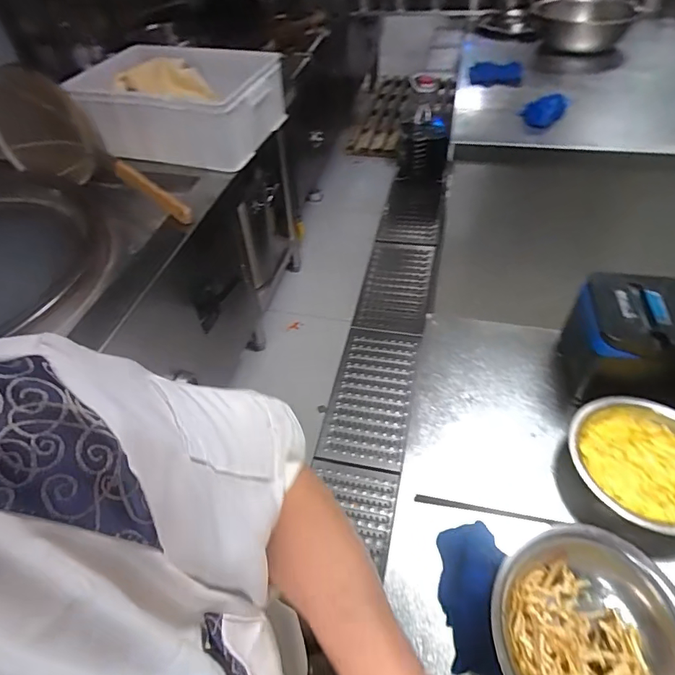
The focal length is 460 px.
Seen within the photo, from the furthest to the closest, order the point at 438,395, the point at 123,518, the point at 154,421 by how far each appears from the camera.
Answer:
the point at 438,395
the point at 154,421
the point at 123,518

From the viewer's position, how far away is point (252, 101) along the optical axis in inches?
45.16

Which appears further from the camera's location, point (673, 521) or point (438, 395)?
point (438, 395)

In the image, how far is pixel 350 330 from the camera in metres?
1.949

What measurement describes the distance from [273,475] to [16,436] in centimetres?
17.4

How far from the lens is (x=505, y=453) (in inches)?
24.26

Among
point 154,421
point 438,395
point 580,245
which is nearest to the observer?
point 154,421

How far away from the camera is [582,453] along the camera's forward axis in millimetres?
582

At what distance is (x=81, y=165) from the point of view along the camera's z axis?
1.167 m

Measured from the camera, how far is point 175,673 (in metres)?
0.208

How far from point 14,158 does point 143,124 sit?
374mm

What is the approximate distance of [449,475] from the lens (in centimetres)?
60.4

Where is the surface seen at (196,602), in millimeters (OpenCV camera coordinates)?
(-73, 137, 238)

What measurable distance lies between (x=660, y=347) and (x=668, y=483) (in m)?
0.164

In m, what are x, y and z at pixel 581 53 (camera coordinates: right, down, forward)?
(0.919, -1.068, 1.734)

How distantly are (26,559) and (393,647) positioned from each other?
0.191m

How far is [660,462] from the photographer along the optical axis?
0.567 meters

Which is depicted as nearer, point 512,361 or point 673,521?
point 673,521

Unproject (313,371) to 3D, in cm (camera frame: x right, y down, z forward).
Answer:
(-10.4, 14.8, 198.3)

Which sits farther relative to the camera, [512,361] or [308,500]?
[512,361]

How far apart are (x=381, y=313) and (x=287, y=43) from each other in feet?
4.213

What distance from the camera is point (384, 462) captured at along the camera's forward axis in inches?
59.41

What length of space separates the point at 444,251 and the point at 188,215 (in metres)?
1.406
